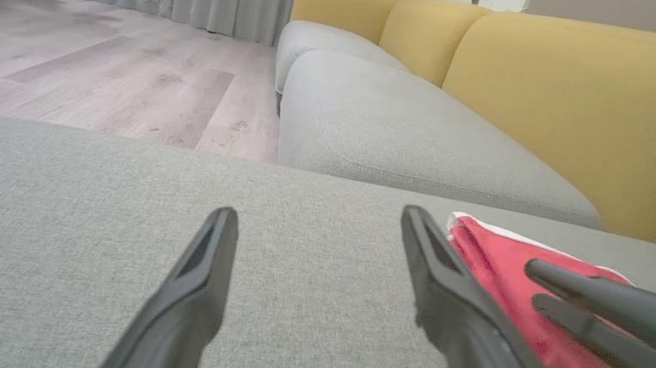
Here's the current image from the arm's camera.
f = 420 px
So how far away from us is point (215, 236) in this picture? Looks like 0.3 feet.
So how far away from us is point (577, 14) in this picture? Looks like 4.8 feet.
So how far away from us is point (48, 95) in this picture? Looks like 4.5 feet.
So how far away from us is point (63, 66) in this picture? Looks like 5.5 feet.
